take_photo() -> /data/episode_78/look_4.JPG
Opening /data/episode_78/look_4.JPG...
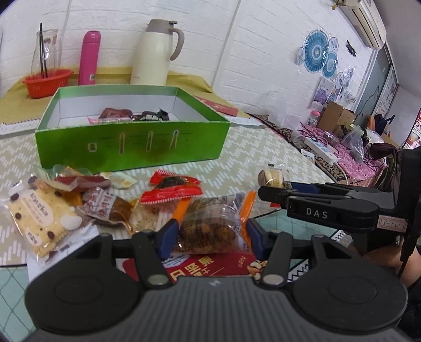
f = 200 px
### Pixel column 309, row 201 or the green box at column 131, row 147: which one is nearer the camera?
pixel column 309, row 201

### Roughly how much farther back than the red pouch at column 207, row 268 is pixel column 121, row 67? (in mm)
420

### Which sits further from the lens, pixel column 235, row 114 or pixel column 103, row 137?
pixel column 235, row 114

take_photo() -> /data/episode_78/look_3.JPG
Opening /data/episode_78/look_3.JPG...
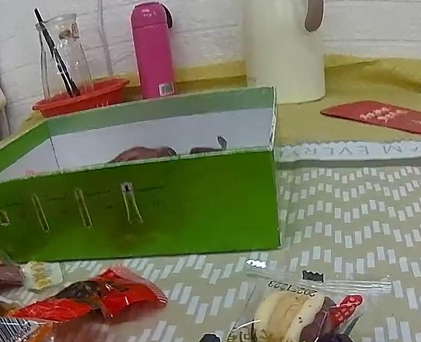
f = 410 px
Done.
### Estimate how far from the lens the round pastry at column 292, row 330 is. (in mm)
128

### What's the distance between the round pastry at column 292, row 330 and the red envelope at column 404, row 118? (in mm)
451

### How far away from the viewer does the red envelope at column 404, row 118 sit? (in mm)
499

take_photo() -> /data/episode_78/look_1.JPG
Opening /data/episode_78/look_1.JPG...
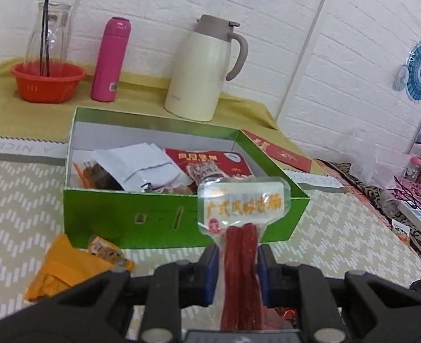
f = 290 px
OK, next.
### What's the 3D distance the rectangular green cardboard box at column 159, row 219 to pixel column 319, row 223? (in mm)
275

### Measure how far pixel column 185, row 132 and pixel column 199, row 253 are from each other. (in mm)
222

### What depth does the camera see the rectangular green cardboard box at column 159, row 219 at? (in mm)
275

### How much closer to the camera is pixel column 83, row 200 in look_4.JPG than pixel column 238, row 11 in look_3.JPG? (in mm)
560

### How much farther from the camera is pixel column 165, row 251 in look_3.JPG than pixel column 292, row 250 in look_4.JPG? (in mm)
188

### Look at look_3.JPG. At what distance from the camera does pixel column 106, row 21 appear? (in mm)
786

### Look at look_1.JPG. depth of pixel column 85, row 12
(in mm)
603

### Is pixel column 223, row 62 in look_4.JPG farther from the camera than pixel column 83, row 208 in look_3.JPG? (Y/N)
Y

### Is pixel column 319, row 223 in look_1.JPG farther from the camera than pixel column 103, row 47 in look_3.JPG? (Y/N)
N

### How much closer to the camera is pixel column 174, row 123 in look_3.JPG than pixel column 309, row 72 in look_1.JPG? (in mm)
416

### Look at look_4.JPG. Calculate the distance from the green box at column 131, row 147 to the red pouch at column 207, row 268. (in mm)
167

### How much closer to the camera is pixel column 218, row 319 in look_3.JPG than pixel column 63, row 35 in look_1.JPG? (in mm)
315

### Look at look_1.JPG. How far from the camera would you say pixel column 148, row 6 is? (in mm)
646

